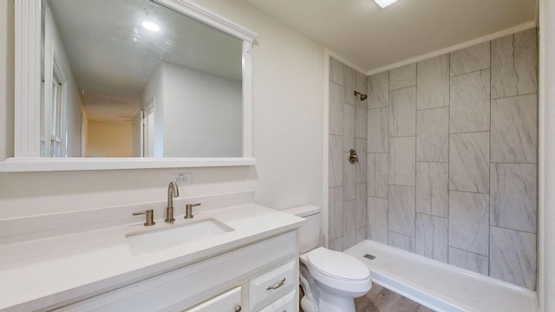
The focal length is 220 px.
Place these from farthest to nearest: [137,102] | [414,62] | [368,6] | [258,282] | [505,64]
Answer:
1. [414,62]
2. [505,64]
3. [368,6]
4. [137,102]
5. [258,282]

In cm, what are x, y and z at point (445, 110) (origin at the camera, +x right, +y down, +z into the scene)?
(169, -46, 220)

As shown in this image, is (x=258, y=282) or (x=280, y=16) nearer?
(x=258, y=282)

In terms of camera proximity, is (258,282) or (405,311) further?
(405,311)

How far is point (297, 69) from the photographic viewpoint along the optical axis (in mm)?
1892

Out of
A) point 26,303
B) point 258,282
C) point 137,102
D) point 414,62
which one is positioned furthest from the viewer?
point 414,62

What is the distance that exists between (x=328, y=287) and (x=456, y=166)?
5.82ft

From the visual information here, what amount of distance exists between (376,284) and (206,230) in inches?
68.0

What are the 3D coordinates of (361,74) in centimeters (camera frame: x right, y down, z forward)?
(102, -100, 266)

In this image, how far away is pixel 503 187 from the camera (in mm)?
1888

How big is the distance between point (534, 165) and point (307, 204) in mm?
1859

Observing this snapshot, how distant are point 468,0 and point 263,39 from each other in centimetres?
145

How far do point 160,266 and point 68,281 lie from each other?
0.72ft

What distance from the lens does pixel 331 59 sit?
2240 mm

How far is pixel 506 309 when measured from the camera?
1.63 meters

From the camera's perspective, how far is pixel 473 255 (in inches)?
80.0

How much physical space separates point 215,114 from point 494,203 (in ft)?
8.16

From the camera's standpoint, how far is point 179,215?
4.00 ft

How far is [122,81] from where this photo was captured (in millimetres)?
1158

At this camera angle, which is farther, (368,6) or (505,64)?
(505,64)

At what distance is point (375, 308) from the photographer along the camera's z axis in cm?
171

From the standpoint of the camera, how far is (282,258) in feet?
3.55

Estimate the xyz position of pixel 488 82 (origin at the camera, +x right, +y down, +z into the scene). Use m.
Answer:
(1.91, -0.66, 1.96)
